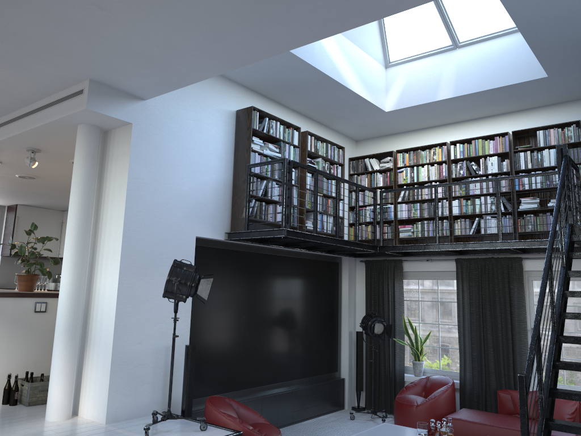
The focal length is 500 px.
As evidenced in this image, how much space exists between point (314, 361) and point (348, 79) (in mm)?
4199

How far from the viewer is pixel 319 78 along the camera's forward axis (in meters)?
6.48

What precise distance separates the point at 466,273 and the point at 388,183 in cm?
188

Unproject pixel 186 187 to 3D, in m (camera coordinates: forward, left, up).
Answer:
(5.84, 1.21, 0.12)

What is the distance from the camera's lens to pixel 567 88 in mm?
6577

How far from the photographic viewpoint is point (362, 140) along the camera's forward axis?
9.01 meters

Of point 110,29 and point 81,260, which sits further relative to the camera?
point 81,260

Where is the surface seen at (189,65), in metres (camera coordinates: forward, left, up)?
(4.62, 0.93, 1.22)

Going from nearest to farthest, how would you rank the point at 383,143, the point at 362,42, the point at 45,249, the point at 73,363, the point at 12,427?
the point at 12,427, the point at 73,363, the point at 45,249, the point at 362,42, the point at 383,143

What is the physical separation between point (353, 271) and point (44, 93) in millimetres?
5427

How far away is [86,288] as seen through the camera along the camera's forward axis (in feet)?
17.6

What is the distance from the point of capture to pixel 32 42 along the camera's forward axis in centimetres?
428

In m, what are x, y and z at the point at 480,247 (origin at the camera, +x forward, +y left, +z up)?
(6.51, -2.47, -0.65)

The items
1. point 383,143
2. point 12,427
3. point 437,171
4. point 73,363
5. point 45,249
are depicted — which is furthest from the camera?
point 383,143

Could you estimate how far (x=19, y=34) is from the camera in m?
4.14

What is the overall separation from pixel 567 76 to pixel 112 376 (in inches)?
245

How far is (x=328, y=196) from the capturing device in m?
7.77

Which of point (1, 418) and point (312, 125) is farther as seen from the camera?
point (312, 125)

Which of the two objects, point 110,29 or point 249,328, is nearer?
point 110,29

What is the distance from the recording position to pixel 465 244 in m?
6.64

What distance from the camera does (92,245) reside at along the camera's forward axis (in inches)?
214

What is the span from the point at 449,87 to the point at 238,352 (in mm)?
4582

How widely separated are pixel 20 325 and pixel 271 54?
429 cm
